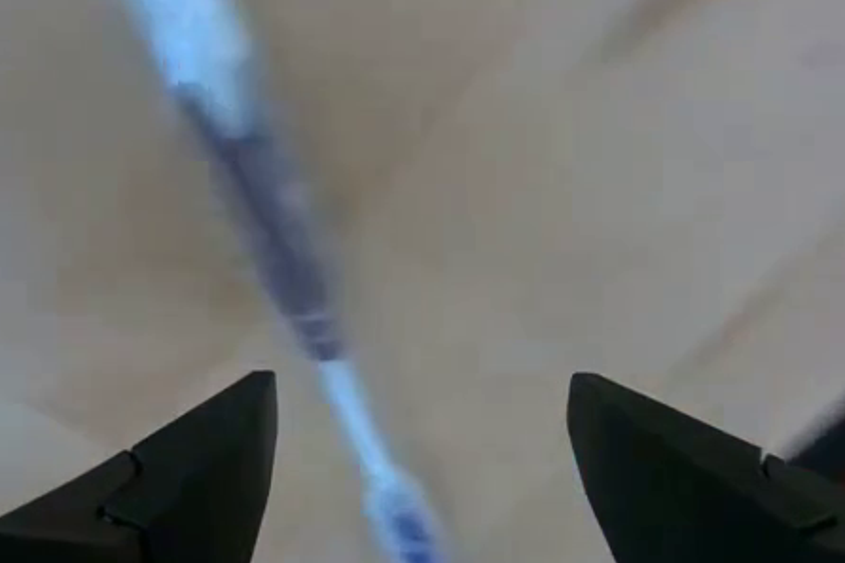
Q: how far to strafe and how far to raise or lower to aim at the loose toothbrush at <285, 273>
In m, please.
A: Roughly 0.028 m to the left and 0.012 m up.
Q: How much more must the gripper move forward for its fingers to be level with the loose toothbrush at <285, 273>? In m, please.
A: Looks like 0.036 m.
